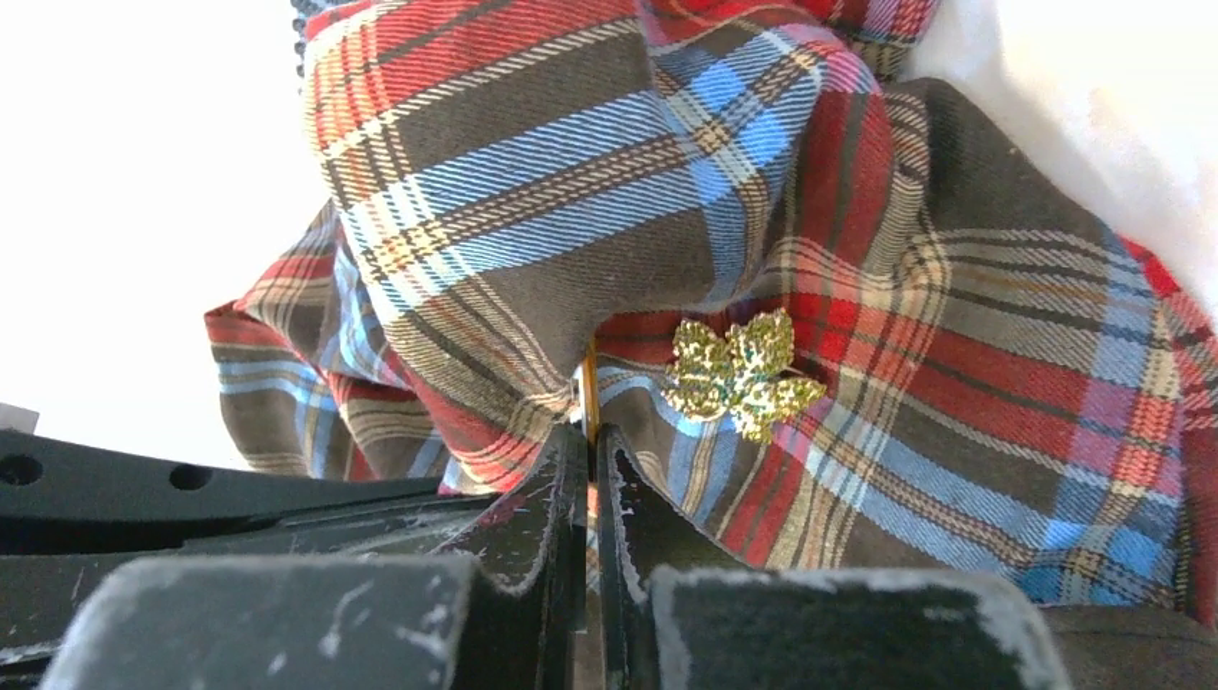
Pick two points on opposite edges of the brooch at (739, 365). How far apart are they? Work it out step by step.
Actual span ≈ 3.5 cm
Endpoints: (734, 324), (750, 441)
Span in pixels = √((750 − 734)² + (441 − 324)²) = 118 px
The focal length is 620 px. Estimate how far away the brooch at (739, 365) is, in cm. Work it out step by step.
Distance = focal length × actual span / span in pixels = 620 × 3.5 / 118 = 18.4 cm
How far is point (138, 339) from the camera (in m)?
0.60
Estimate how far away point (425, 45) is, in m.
0.10
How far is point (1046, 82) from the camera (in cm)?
12.1
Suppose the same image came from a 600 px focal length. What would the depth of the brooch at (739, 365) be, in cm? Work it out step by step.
Distance = focal length × actual span / span in pixels = 600 × 3.5 / 118 = 17.8 cm
